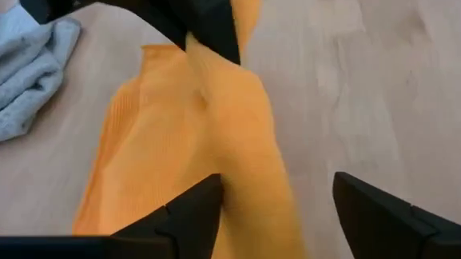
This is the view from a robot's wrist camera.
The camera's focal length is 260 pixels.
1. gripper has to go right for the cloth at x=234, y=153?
No
